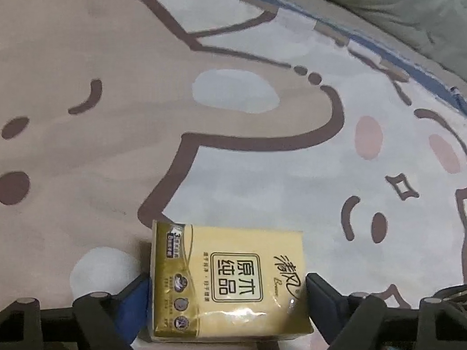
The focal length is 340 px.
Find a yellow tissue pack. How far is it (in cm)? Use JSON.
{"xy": [222, 284], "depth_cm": 13.5}
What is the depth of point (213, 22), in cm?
27.3
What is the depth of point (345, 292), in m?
0.190
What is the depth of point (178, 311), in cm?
12.7
